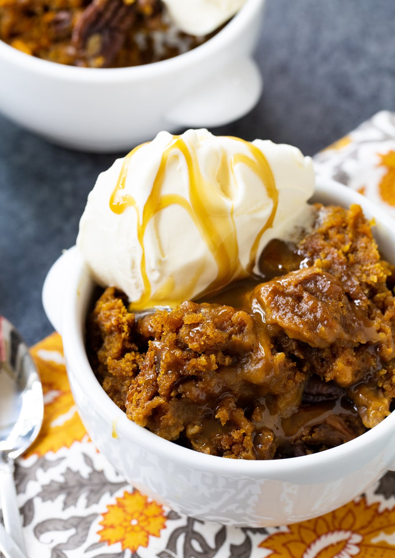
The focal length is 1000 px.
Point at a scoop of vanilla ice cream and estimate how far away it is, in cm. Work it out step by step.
Position in the image: (191, 215)
Edge pixels: (83, 256), (311, 166)
Span in pixels = √((311 - 83)² + (256 - 166)²) = 245 px
Actual span ≈ 7.0 cm
Distance = focal length · actual span / span in pixels = 1000 · 7.0 / 245 = 28.6 cm
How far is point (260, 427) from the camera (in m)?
0.268
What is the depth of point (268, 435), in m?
0.267
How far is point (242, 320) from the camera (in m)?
0.266
